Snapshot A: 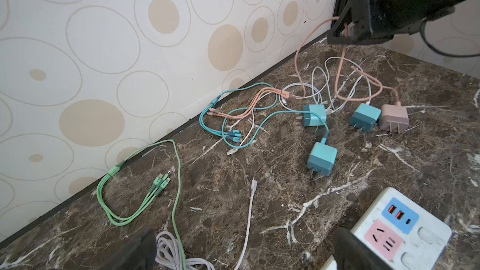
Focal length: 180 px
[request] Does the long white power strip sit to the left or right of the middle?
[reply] Right
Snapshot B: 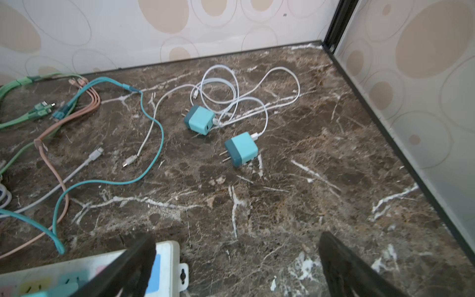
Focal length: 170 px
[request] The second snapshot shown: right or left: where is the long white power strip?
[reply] Left
